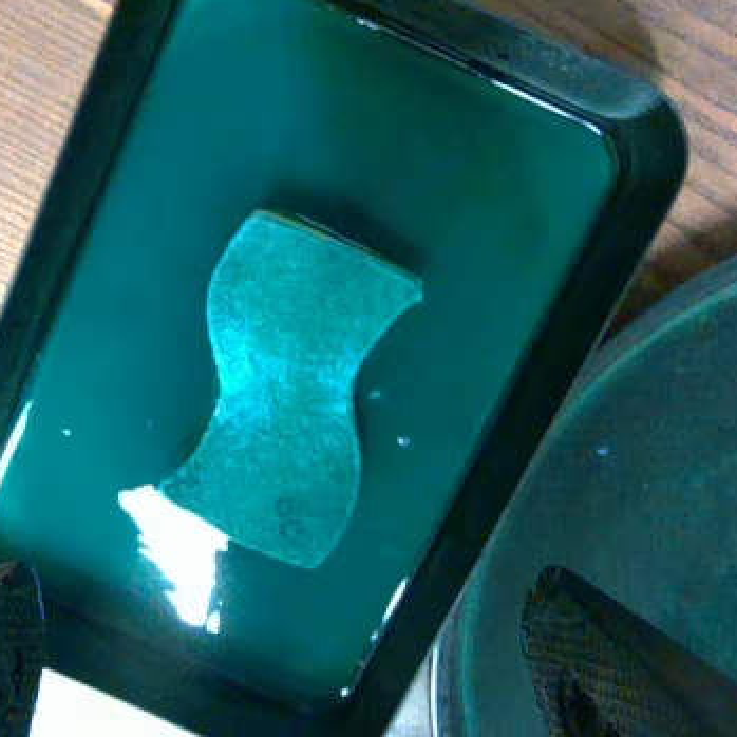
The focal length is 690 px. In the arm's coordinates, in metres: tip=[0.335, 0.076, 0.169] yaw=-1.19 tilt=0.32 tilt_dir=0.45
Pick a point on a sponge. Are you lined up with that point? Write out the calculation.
Sponge: at (290, 389)
Spot straight below the gripper: (291, 395)
Offset right in the image ≈ -0.001 m
Offset up in the image ≈ 0.001 m
Image right, in the arm's axes = (cos(yaw), sin(yaw)) = (cos(-1.19), sin(-1.19)) = (0.372, -0.928)
Image up, in the arm's axes = (-sin(yaw), cos(yaw)) = (0.928, 0.372)
Move = offset right × image right + offset up × image up = -0.001 × (0.372, -0.928) + 0.001 × (0.928, 0.372) = (0.001, 0.001) m
New position = tip + move = (0.335, 0.076) + (0.001, 0.001) = (0.336, 0.077) m
Distance to move = √(0.001² + 0.001²) = 0.001 m
Lined up (within 0.02 m)? 0.001 < 0.02, so yes
